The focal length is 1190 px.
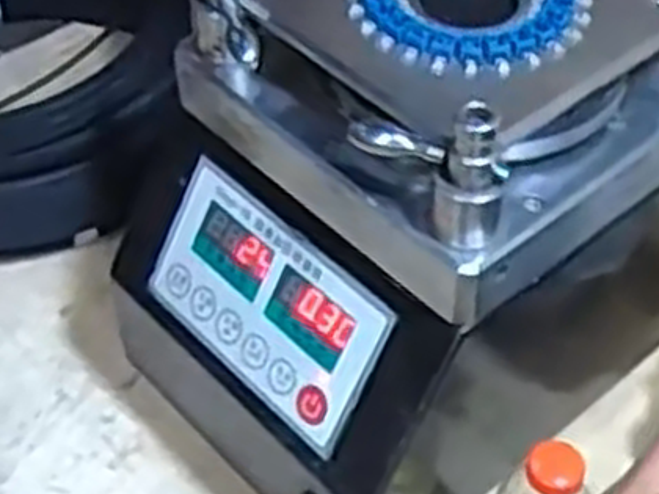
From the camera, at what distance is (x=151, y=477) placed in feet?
2.377

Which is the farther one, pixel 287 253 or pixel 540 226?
pixel 287 253

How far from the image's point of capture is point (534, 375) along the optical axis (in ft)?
2.606

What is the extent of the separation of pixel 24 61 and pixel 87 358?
329 millimetres

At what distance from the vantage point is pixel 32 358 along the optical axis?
792 millimetres

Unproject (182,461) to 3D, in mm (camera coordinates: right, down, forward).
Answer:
(-88, 130, 728)

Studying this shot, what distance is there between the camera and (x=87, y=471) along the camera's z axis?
0.728 meters

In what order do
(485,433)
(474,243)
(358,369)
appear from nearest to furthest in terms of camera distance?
(474,243) → (358,369) → (485,433)

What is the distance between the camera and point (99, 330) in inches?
31.10

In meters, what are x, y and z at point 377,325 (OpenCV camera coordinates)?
(0.023, 0.038, 0.572)

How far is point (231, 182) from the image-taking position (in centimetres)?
63.7

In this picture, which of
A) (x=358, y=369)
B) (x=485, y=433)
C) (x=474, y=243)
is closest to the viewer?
(x=474, y=243)

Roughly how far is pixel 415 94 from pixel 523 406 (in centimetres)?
29.0

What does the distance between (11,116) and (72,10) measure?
0.292 metres

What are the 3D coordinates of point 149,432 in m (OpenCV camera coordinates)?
(-0.110, 0.114, 0.745)

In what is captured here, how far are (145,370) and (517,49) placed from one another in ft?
1.113

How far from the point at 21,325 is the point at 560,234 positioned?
1.346 ft

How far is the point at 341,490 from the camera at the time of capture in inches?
23.33

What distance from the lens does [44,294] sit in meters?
0.829

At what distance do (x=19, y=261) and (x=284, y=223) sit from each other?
1.021 ft

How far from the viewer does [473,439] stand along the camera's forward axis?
0.723m

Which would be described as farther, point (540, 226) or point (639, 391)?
point (639, 391)
